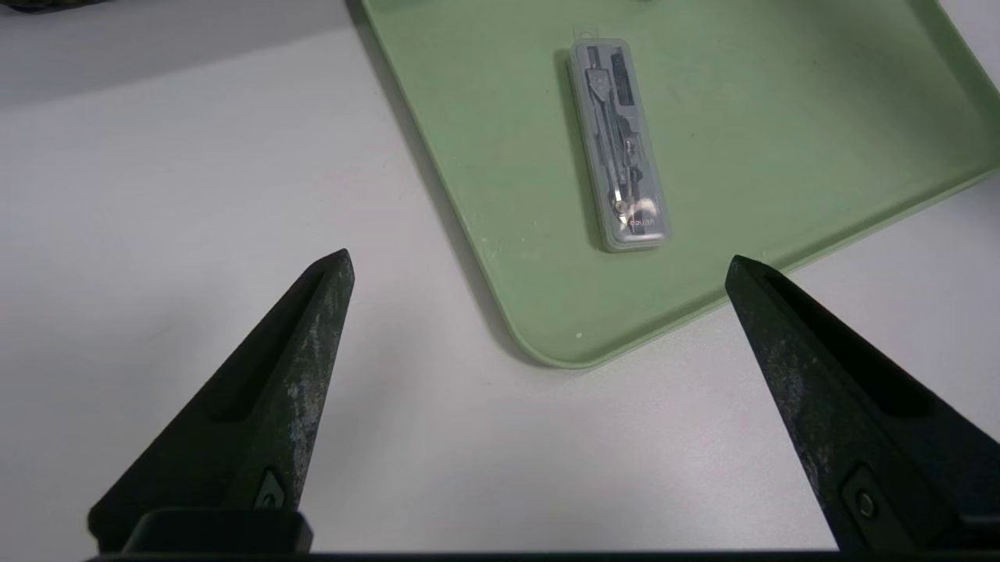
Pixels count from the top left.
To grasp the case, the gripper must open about 1.5 inches.
